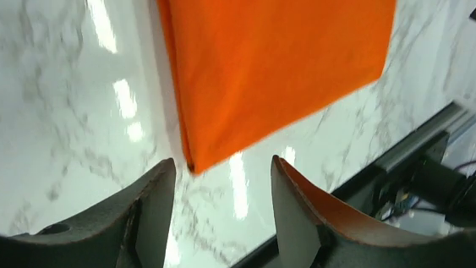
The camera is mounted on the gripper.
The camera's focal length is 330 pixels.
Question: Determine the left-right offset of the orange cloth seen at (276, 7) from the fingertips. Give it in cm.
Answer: 3.5 cm to the right or so.

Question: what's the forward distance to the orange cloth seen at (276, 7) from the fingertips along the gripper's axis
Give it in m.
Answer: Estimated 0.107 m.

